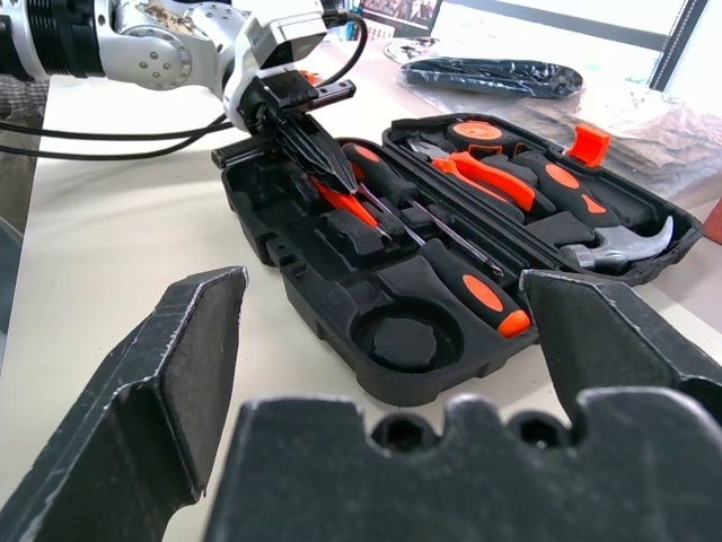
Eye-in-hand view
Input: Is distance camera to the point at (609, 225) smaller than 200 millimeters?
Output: No.
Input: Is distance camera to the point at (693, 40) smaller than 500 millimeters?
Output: No.
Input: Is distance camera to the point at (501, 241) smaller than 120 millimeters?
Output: No.
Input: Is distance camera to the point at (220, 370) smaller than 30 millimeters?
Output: No.
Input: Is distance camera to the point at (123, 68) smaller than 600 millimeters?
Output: Yes.
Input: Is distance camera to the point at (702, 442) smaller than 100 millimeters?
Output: Yes.
